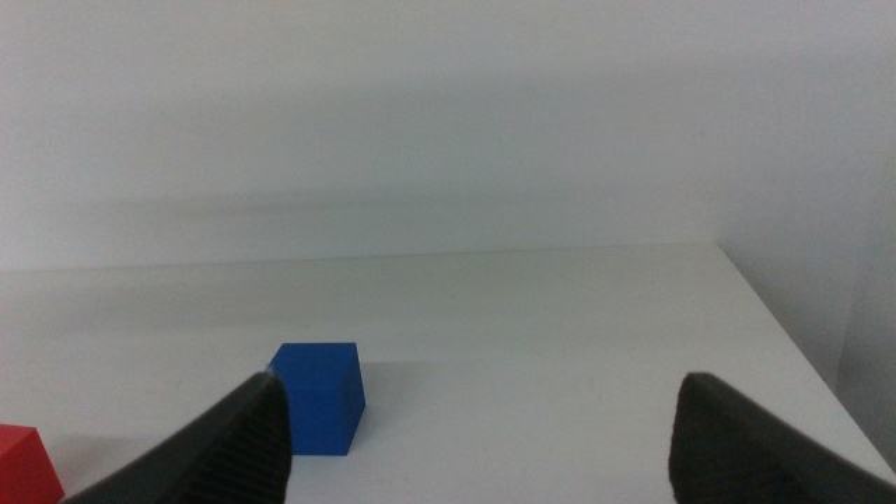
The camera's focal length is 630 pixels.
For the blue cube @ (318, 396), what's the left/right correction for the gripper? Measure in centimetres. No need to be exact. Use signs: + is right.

-8

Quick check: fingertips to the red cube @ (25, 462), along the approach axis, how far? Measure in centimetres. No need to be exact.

18

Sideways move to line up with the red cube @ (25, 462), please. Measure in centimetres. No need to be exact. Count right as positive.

-24

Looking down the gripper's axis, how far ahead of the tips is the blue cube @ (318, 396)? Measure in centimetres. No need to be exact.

22

